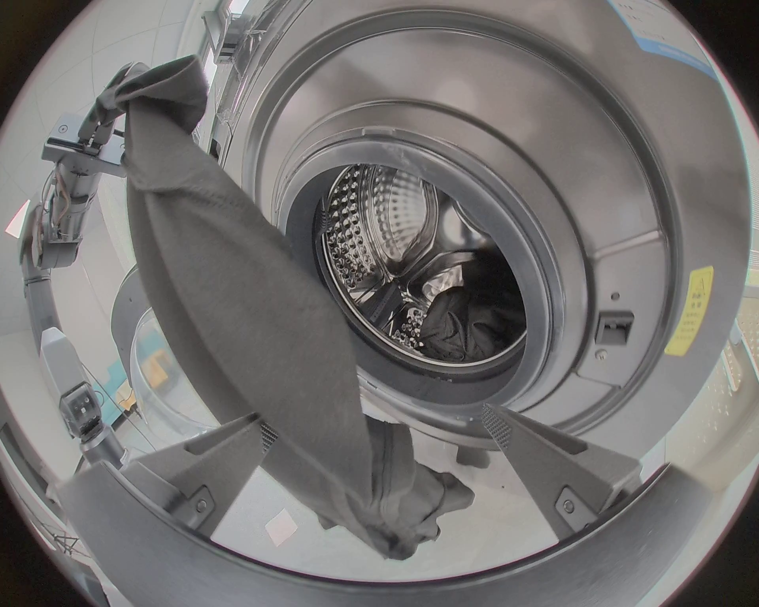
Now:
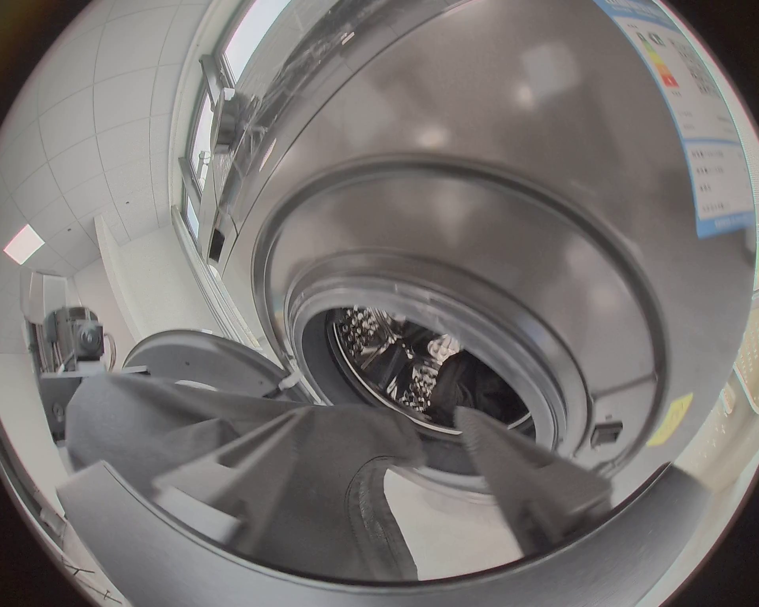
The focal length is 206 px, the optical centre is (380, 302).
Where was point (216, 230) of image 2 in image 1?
[213, 140]
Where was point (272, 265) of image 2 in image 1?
[260, 158]
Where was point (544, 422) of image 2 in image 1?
[539, 301]
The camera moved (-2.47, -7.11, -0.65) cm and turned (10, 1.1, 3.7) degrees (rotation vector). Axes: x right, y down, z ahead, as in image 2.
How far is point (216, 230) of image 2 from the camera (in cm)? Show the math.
Match in image 1: (213, 140)
Lens distortion: too large to triangulate
Estimated depth ≈ 21.4 cm
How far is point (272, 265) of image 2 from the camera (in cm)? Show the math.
Match in image 1: (260, 158)
Lens distortion: too large to triangulate
Estimated depth ≈ 19.2 cm
